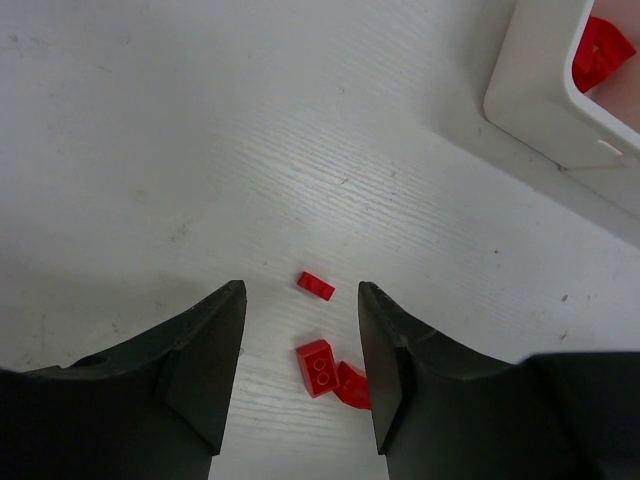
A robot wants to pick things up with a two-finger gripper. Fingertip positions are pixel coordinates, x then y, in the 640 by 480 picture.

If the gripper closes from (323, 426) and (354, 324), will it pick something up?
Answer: Yes

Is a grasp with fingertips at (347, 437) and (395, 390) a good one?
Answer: No

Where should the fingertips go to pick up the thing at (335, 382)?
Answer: [[299, 413], [358, 340]]

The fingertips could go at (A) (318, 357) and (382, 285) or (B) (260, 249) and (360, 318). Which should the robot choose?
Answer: B

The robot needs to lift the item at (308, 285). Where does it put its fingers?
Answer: [[299, 311], [327, 258]]

